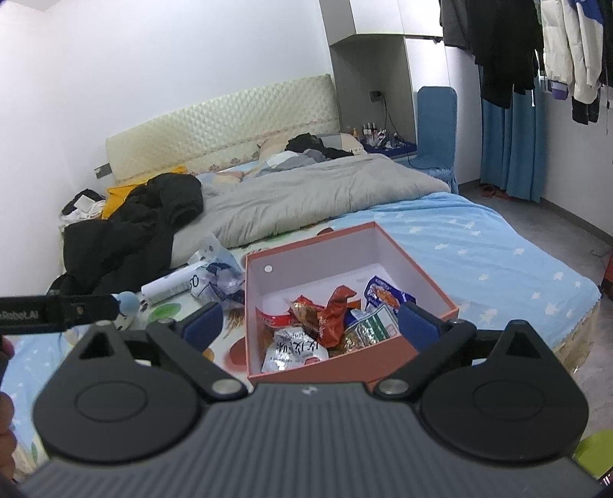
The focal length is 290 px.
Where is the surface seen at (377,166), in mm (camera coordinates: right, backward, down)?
(279, -1158, -301)

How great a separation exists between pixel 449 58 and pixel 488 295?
194.3cm

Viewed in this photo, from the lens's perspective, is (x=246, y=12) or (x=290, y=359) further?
(x=246, y=12)

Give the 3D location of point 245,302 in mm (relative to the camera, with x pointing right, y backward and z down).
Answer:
(-112, -472, 111)

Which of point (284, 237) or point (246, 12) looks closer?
point (284, 237)

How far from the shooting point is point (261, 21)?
5.472 feet

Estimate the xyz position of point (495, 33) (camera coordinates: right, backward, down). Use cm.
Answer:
(78.7, -77.6, -86.8)

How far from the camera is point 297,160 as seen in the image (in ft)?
4.643

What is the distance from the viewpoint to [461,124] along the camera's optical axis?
6.219 ft

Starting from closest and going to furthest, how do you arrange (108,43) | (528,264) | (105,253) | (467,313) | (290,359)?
(290,359) → (467,313) → (528,264) → (105,253) → (108,43)

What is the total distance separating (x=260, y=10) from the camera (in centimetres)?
162.1

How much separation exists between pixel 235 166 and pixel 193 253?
130.1cm

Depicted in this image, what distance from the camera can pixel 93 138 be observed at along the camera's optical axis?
167.1cm

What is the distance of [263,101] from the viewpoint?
6.150 ft

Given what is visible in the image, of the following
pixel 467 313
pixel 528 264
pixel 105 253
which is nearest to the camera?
pixel 467 313

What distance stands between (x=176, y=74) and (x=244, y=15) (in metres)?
0.677

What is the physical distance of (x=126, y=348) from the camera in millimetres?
64

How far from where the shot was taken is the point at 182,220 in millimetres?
889

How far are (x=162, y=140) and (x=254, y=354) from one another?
1.926 meters

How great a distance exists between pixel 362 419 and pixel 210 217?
0.954 meters

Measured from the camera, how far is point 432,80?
1.665 m

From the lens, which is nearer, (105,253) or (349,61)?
(105,253)

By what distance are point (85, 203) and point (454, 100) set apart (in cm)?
262.9
